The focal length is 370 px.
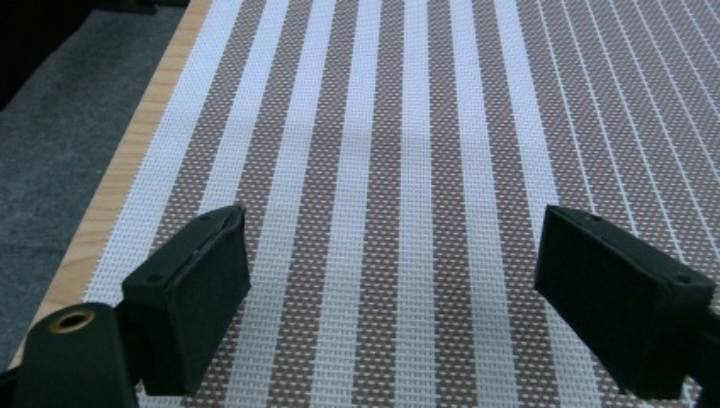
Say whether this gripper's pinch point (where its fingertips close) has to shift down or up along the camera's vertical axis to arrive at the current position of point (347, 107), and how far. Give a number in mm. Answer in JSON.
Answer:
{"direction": "up", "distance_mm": 46}

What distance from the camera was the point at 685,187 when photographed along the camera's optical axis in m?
0.13

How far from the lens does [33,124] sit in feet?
3.06

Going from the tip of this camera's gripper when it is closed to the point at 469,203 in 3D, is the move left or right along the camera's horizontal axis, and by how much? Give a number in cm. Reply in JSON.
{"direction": "right", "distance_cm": 2.8}

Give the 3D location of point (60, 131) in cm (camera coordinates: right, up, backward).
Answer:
(-75.8, 18.3, -92.3)

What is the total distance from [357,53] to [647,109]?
12.5 centimetres

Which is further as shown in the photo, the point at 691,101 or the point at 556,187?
the point at 691,101

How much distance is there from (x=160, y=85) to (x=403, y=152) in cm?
10.3

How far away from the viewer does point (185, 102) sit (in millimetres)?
146

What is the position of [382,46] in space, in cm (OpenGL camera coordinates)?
(1.0, 7.1, -16.5)

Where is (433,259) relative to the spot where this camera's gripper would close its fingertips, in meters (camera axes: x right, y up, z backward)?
(0.014, -0.010, -0.005)

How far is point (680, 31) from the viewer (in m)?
0.18

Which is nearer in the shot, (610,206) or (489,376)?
(489,376)

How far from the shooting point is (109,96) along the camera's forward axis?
985 millimetres

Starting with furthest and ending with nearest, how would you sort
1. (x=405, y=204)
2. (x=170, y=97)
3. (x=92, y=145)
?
(x=92, y=145)
(x=170, y=97)
(x=405, y=204)

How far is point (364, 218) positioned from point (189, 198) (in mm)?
60

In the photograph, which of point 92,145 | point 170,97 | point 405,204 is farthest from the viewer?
point 92,145

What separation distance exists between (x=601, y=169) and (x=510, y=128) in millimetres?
36

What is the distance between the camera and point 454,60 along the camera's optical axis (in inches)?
6.39

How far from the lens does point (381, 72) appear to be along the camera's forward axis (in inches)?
6.19

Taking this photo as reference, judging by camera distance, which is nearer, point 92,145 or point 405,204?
point 405,204

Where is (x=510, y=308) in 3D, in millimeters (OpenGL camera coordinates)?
(45, -31, -111)

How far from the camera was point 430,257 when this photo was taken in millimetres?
118

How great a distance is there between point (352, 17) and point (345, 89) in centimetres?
4.7

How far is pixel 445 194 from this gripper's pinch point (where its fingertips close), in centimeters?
2.8

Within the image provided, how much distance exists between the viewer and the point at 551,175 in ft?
0.44

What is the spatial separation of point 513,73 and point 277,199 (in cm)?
11.5
